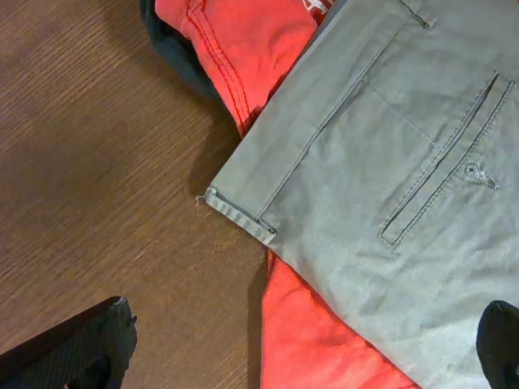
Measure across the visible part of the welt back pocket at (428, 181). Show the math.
True span ≈ 13.7 cm
Edges: (383, 241), (507, 79)
Span in the image = √((507 − 383)² + (241 − 79)²) = 204 px
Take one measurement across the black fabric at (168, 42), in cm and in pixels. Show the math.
True span ≈ 1.8 cm
Edges: (155, 49), (182, 36)
Span in the image = √((182 − 155)² + (49 − 36)²) = 30 px
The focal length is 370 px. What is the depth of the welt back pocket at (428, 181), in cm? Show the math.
Depth = focal length × true span / span in the image = 370 × 13.7 / 204 = 24.8 cm
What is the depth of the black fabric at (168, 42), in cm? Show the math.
Depth = focal length × true span / span in the image = 370 × 1.8 / 30 = 22.2 cm
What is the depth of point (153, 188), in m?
0.249
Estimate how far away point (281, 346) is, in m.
0.238
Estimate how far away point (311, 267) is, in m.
0.229
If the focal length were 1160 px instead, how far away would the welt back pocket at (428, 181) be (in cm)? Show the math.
Depth = focal length × true span / span in the image = 1160 × 13.7 / 204 = 77.9 cm
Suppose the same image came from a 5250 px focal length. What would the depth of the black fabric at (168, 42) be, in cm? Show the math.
Depth = focal length × true span / span in the image = 5250 × 1.8 / 30 = 315.0 cm
